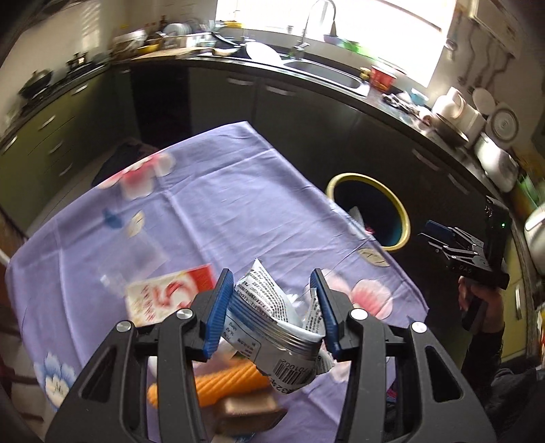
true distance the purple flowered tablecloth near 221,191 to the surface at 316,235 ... 7 inches
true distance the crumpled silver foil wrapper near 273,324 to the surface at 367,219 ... 23 inches
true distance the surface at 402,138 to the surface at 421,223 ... 17 inches
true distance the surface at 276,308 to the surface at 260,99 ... 34 inches
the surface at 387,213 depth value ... 20 inches
